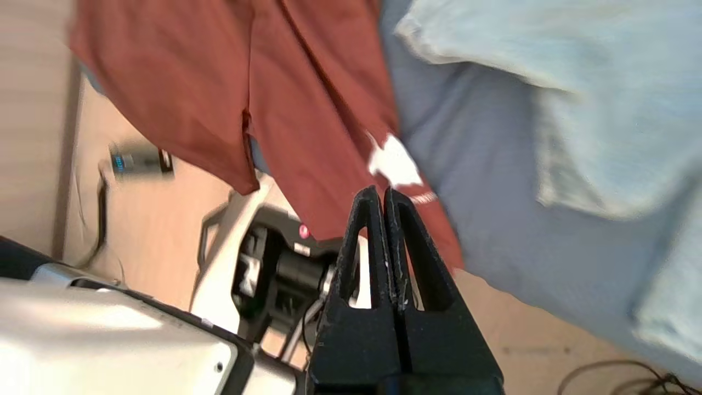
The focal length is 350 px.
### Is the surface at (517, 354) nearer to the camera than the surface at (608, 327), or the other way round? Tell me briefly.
Looks like the surface at (608, 327).

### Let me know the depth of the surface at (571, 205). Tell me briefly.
Maybe 14.2 inches.

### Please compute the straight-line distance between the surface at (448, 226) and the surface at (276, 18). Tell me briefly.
11.7 inches

